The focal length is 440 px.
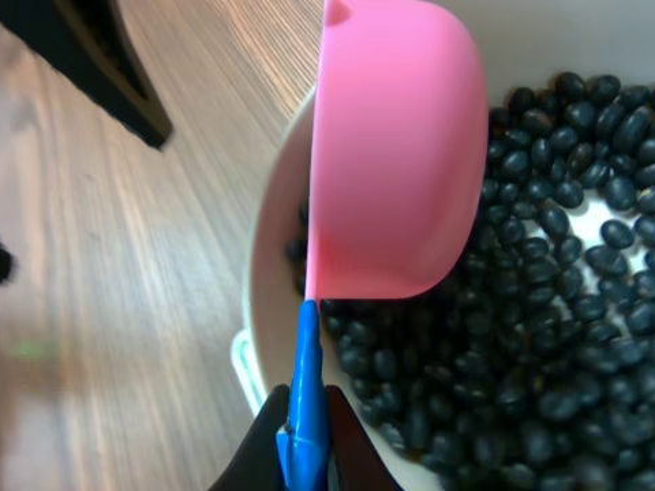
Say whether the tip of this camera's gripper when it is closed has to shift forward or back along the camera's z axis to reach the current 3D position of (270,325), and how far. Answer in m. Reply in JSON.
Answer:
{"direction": "forward", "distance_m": 0.039}

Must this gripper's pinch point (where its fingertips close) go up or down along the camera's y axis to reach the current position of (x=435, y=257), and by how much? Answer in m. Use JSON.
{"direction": "up", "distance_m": 0.032}

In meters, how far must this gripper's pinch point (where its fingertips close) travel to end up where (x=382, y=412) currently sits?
0.049

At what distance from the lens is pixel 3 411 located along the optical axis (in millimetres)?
349

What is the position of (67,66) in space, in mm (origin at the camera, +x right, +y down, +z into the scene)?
(-71, -49, 117)

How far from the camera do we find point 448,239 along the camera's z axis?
102 millimetres

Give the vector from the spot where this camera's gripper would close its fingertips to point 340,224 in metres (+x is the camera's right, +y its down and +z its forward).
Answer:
(0.007, -0.039, 0.001)

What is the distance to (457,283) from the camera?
148 millimetres

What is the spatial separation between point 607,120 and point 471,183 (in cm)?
7.2

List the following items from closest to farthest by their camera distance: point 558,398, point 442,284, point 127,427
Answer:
point 558,398 → point 442,284 → point 127,427

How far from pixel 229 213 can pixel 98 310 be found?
0.439 feet

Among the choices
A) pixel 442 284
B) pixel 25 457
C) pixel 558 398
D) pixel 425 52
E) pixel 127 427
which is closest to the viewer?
pixel 425 52

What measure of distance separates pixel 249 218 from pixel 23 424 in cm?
25.0

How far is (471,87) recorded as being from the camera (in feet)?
0.320

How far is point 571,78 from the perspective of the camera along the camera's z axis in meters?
0.145

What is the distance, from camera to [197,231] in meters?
0.295

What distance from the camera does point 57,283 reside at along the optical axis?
0.358 meters

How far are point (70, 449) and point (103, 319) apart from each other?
0.298ft

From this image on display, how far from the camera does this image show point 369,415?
0.136m

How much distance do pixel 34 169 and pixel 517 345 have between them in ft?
1.542

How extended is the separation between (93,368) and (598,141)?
32.7cm

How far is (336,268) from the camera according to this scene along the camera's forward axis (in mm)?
101

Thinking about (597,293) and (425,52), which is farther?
(597,293)

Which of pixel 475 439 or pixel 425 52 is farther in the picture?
pixel 475 439

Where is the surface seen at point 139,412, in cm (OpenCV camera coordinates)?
(-12.0, 10.7, 27.6)

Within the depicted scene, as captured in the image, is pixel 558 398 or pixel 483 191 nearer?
pixel 558 398

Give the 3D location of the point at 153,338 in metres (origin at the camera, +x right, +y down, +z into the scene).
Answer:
(-0.115, 0.062, 0.288)
